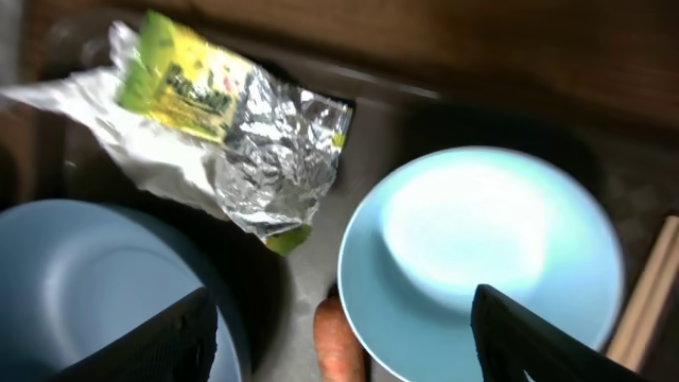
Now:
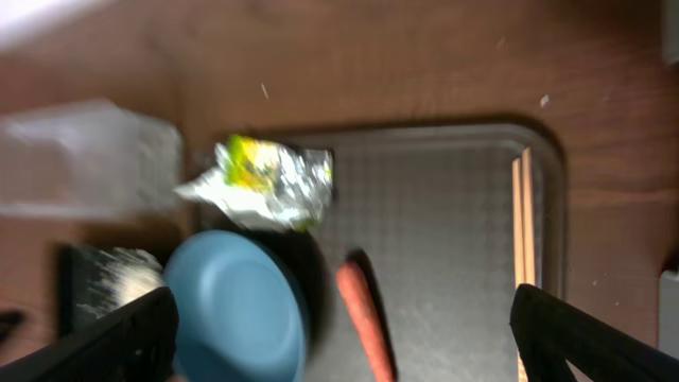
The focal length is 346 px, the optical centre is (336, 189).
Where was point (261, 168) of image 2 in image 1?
[205, 95]
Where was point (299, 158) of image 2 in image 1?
[287, 99]
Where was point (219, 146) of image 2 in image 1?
[121, 30]
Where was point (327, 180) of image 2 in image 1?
[332, 153]
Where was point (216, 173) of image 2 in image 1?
[108, 81]
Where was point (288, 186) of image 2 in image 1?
[253, 145]
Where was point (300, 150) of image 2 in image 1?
[293, 85]
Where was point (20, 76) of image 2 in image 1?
out of view
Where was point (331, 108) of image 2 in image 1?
[368, 23]
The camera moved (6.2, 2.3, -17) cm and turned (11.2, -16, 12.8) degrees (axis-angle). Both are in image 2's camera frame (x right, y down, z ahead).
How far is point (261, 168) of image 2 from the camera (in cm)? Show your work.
In image 1: (205, 95)
Lens distortion: small
Without the rotation = (205, 95) rotated by (-11.2, 16, -12.8) degrees = (300, 186)
Disparity in x = 300 - 261 = 39 px
Pixels from centre = 300 - 336 = -36 px
Depth = (focal length · move right - pixels from centre · move ahead) / disparity = (346 · 6.2 - (-36) · (-17)) / 39 = (2145.2 - 612) / 39 = 1533.2 / 39 = 39.3 cm
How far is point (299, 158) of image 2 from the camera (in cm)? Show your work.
In image 1: (287, 99)
Lens distortion: small
Without the rotation = (287, 99) rotated by (-11.2, 16, -12.8) degrees = (373, 171)
Disparity in x = 373 - 299 = 74 px
Pixels from centre = 373 - 336 = 37 px
Depth = (focal length · move right - pixels from centre · move ahead) / disparity = (346 · 6.2 - 37 · (-17)) / 74 = (2145.2 - (-629)) / 74 = 2774.2 / 74 = 37.5 cm
